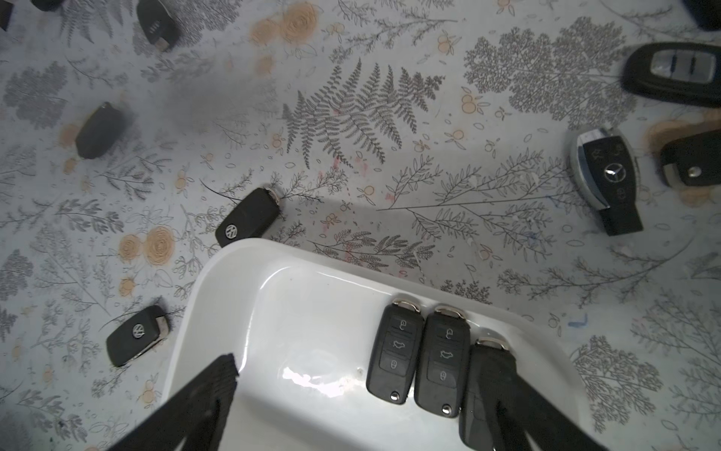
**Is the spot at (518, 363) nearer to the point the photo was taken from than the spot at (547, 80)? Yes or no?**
Yes.

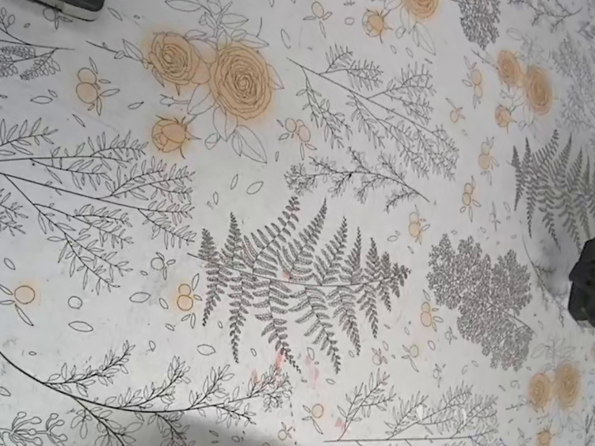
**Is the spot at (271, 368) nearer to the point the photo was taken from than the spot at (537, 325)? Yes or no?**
Yes.

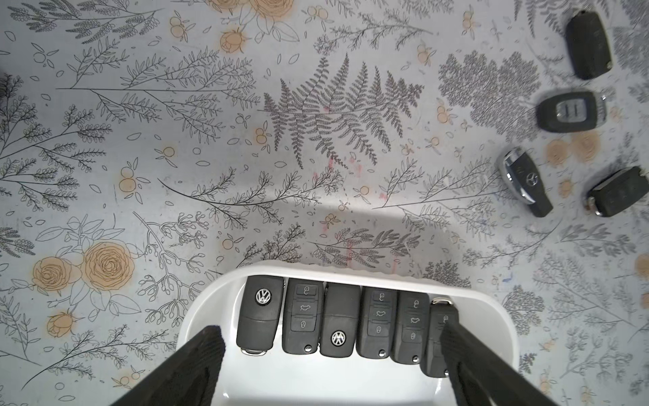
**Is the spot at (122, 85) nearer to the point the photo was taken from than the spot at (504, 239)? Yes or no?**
Yes.

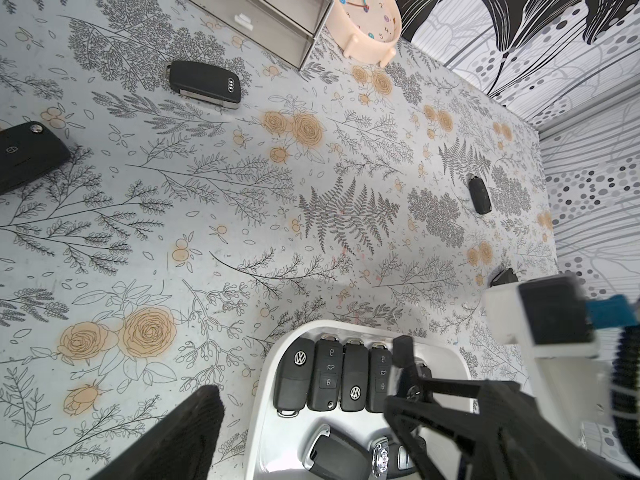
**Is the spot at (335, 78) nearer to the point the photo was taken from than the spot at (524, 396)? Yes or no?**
No.

